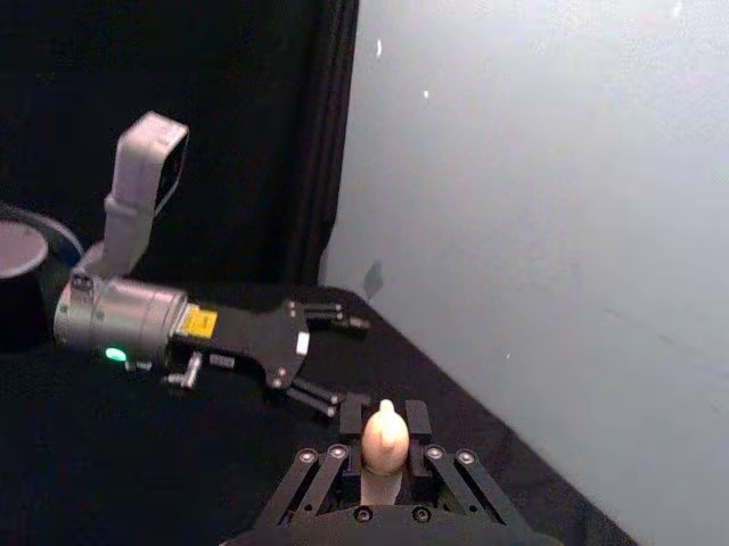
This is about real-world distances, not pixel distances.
Going straight from pixel 424,79 to pixel 451,382 covers 45.8 cm.
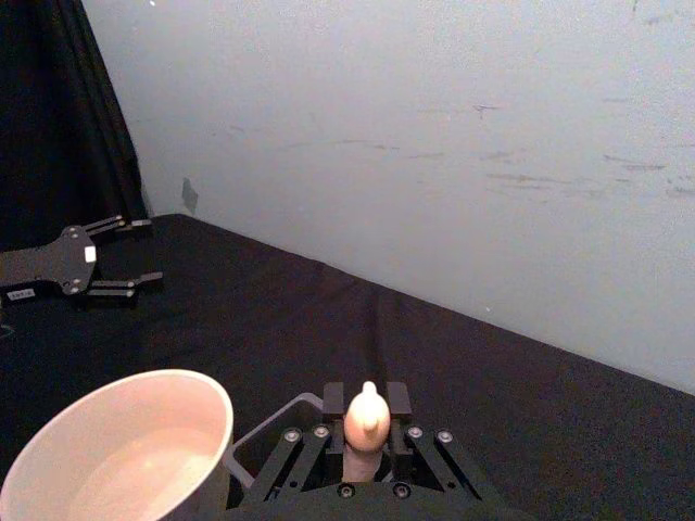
Going straight from pixel 419,309 to pixel 449,410 covers 14.5 cm.
